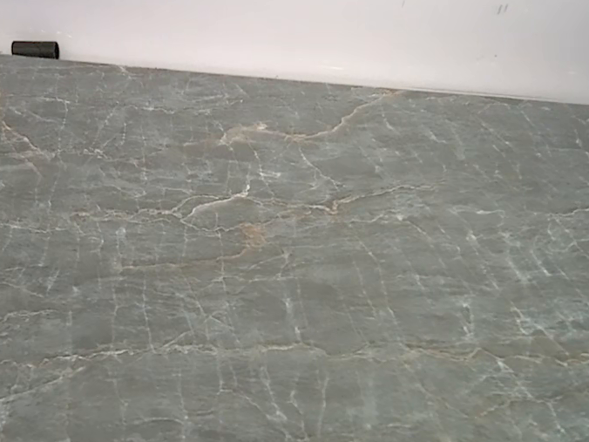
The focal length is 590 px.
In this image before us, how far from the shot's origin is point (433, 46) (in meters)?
0.443

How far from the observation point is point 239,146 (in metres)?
0.355

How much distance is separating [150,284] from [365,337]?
99mm

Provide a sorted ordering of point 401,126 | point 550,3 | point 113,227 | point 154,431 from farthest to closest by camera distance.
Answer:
point 550,3
point 401,126
point 113,227
point 154,431

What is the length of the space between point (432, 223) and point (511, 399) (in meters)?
0.100

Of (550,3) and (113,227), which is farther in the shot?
(550,3)

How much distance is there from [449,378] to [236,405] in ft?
0.286

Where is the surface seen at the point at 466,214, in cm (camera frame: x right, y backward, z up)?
(8.7, -32.7, 0.2)

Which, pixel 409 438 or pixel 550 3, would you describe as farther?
pixel 550 3

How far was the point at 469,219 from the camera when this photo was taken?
1.064 feet

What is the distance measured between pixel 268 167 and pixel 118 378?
154 mm

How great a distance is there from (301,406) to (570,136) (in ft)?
0.853

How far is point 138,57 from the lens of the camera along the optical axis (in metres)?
0.448

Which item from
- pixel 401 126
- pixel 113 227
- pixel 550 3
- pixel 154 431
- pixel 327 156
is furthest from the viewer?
pixel 550 3

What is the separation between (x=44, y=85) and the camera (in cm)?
39.0

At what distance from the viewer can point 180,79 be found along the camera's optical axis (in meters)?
0.410

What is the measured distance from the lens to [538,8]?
428 millimetres

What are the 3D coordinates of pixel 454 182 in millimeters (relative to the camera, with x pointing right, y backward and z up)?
(86, -348, 18)

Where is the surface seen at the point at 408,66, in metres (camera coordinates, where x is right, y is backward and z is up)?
(0.077, -0.450, 0.101)

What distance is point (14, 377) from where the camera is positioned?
22.0 centimetres

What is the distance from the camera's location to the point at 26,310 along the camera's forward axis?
24.6cm
